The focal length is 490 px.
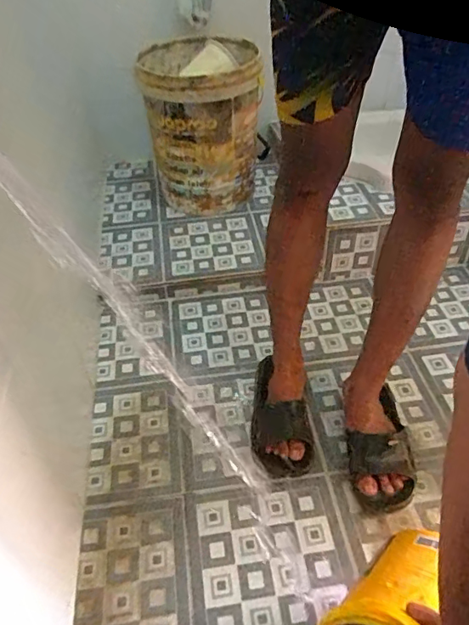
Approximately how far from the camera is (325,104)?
0.646 metres

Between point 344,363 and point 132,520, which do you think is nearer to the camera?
point 132,520

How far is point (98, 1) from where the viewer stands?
47.72 inches

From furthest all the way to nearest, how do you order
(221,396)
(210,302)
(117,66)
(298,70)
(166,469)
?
(117,66) → (210,302) → (221,396) → (166,469) → (298,70)

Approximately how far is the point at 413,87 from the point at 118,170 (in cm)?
99.8

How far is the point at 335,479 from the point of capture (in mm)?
840

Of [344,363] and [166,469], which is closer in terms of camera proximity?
[166,469]

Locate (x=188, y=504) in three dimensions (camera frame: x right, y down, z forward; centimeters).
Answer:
(-7.7, 31.9, 81.7)

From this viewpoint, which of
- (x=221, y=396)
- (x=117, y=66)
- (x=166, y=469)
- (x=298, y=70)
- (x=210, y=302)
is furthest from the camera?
(x=117, y=66)

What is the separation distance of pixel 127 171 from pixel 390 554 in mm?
1234

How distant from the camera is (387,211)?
3.727 feet

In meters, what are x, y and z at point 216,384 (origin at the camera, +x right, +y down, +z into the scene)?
(-0.037, 0.144, 0.991)

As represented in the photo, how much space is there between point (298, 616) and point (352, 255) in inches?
29.55

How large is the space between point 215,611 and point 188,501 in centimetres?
17.1

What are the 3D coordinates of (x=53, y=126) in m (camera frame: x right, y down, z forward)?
(-0.436, -0.451, 1.191)

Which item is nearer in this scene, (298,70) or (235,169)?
(298,70)

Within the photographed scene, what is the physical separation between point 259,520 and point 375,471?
211mm

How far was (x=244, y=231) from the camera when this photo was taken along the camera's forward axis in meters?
1.259

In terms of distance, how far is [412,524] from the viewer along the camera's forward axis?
0.780m

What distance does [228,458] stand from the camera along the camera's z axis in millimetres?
875

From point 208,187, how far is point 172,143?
0.140m

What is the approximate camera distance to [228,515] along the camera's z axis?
2.633 feet

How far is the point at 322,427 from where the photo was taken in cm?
91.5
